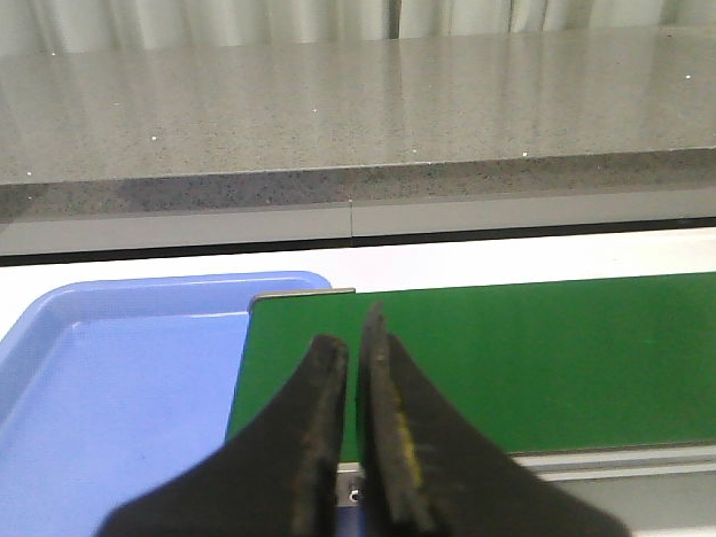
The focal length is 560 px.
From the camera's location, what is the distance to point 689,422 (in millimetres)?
312

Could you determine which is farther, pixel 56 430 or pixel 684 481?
pixel 56 430

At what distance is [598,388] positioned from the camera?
0.336 meters

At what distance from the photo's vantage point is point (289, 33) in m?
1.075

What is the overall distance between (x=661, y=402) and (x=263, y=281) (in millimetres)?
323

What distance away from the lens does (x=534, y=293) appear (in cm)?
41.6

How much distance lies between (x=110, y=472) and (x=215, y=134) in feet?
1.323

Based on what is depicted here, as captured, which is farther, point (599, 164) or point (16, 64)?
point (16, 64)

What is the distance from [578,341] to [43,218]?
52.6 cm

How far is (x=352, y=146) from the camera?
0.610m

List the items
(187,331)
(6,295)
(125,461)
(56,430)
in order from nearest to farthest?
(125,461)
(56,430)
(187,331)
(6,295)

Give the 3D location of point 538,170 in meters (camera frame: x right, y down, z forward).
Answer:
(0.184, -0.100, 0.570)

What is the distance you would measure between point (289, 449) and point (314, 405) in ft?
0.040

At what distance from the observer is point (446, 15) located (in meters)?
1.064

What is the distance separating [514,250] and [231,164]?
31.1cm

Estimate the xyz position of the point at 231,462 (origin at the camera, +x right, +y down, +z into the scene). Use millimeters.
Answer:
(-16, 24, 73)

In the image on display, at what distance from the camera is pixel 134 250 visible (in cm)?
61.5

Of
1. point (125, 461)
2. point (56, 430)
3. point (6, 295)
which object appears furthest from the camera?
point (6, 295)

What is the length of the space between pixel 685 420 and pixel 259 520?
0.318 meters

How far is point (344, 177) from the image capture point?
56.9 cm

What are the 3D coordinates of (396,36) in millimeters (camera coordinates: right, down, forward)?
(75, -455, 1085)

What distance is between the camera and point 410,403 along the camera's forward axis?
0.088m

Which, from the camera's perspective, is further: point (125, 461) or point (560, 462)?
point (125, 461)
